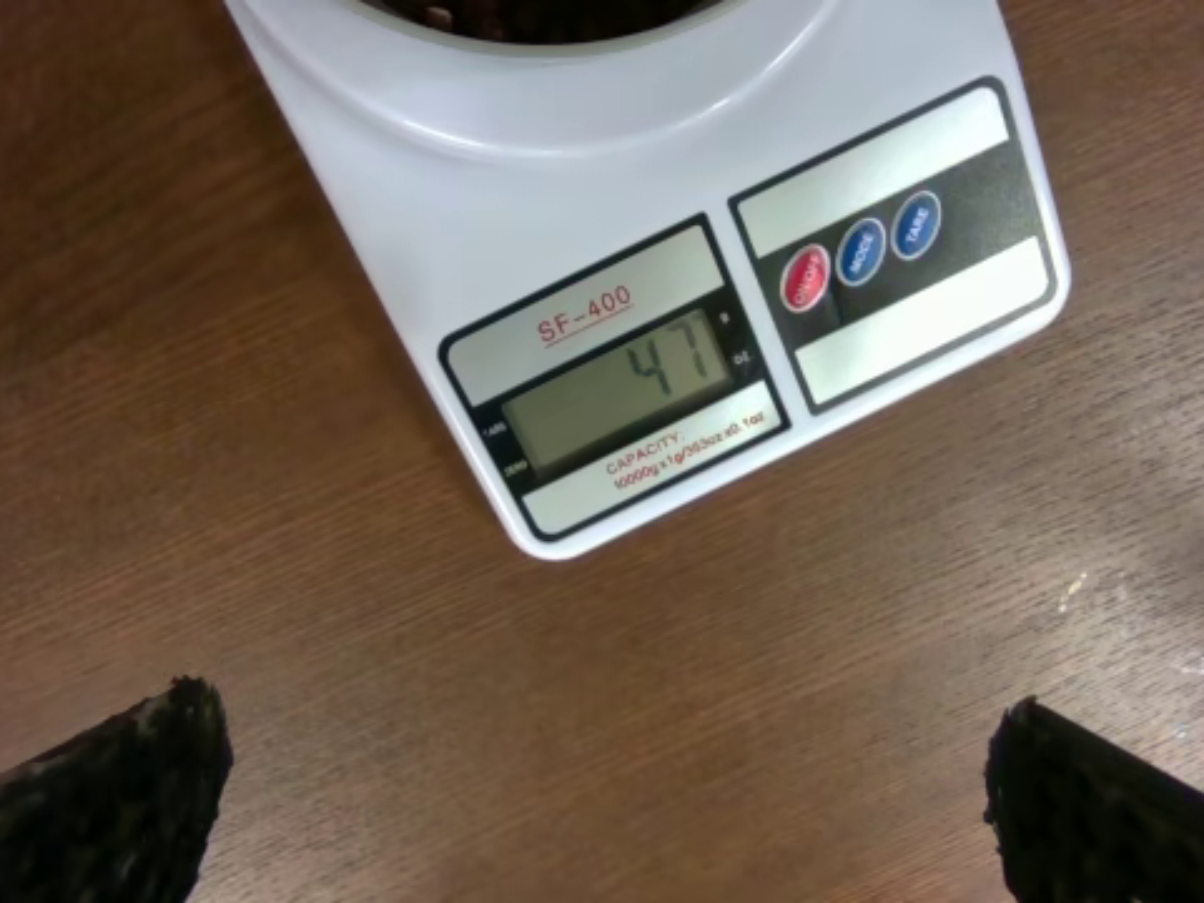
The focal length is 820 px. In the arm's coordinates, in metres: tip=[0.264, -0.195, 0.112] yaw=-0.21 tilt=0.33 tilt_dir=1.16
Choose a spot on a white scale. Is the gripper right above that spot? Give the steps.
White scale: pixel (648, 277)
Spot straight below the gripper: (590, 537)
Gap right in the image ≈ 0.013 m
Gap up in the image ≈ 0.061 m
Image right, in the arm's axes = (cos(yaw), sin(yaw)) = (cos(-0.21), sin(-0.21)) = (0.978, -0.208)
Image up, in the arm's axes = (-sin(yaw), cos(yaw)) = (0.208, 0.978)
Move = gap right × image right + gap up × image up = 0.013 × (0.978, -0.208) + 0.061 × (0.208, 0.978) = (0.025, 0.057) m
Target = tip + move = (0.264, -0.195) + (0.025, 0.057) = (0.289, -0.138) m
Distance to move = √(0.025² + 0.057²) = 0.062 m
Lined up (within 0.02 m)? 0.062 ≥ 0.02, so no
